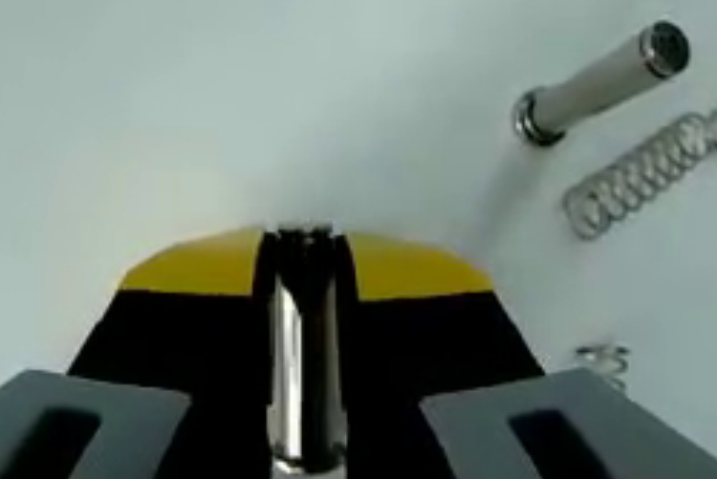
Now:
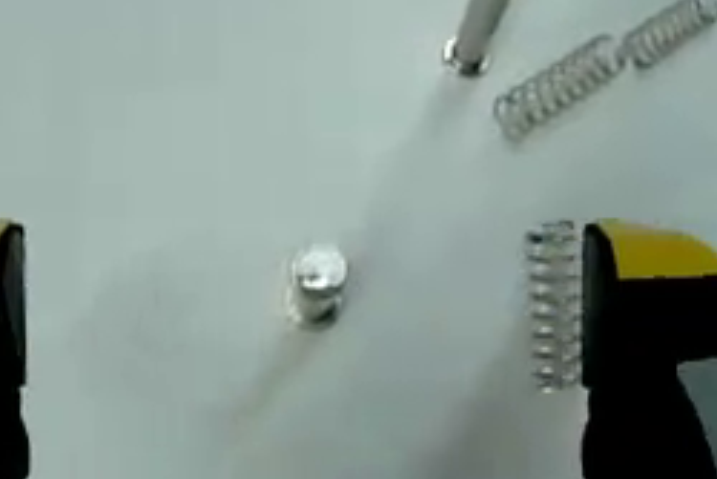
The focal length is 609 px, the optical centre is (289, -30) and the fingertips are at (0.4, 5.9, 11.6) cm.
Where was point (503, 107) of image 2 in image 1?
[575, 200]
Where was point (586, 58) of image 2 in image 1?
[671, 142]
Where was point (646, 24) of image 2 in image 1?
out of view
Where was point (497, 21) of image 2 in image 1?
[607, 105]
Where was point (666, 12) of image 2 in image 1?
out of view
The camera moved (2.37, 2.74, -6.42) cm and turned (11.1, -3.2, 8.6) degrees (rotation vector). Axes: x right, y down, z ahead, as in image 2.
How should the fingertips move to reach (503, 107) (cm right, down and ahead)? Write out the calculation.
Same point in image 1: (575, 200)
Lens distortion: too large to triangulate
Estimated depth: about 18.7 cm
Right of the camera: about 7.0 cm
Down from the camera: about 4.5 cm
From the fingertips = (right, down, depth) - fingertips = (7.0, 4.5, 18.7) - (0.4, 5.9, 11.6) = (6.6, -1.4, 7.1) cm
Between the fingers? no
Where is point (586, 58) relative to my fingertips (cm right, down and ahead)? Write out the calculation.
Same point in image 1: (671, 142)
Lens distortion: too large to triangulate
Estimated depth: about 19.5 cm
Right of the camera: about 10.5 cm
Down from the camera: about 3.1 cm
From the fingertips = (right, down, depth) - fingertips = (10.5, 3.1, 19.5) - (0.4, 5.9, 11.6) = (10.1, -2.8, 7.9) cm
Between the fingers? no
